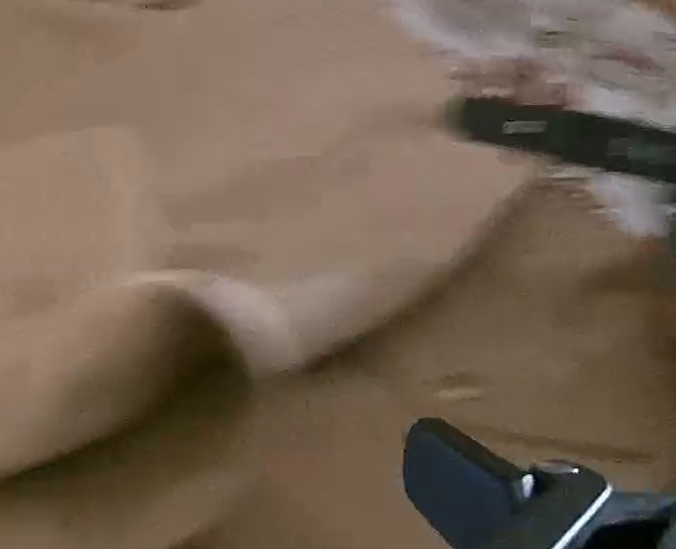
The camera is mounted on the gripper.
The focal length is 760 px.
Query: What's the distance between the spot at pixel x=195, y=215 and the spot at pixel x=246, y=168? Answer in inches.
Result: 1.8 inches
Query: What is the distance between the camera and the spot at pixel x=269, y=476? Answer in inches.
Result: 9.5 inches
Query: Along the viewing direction, how far away is the spot at pixel x=398, y=405? Answer in inches.
Result: 11.0 inches
Query: how far away is the spot at pixel x=195, y=215 from the camera in this shot
Answer in inches.
Result: 12.8 inches
